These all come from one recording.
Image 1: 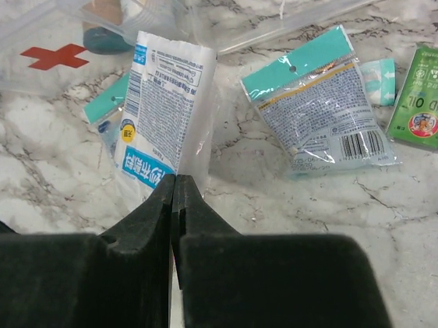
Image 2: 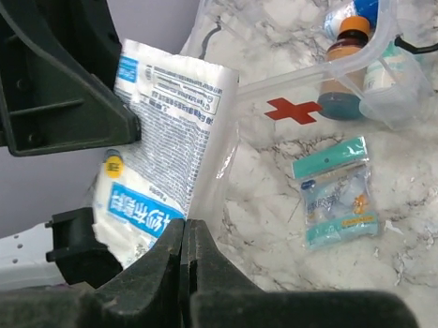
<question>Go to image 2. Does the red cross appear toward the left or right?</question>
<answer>right</answer>
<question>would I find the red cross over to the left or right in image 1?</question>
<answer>left</answer>
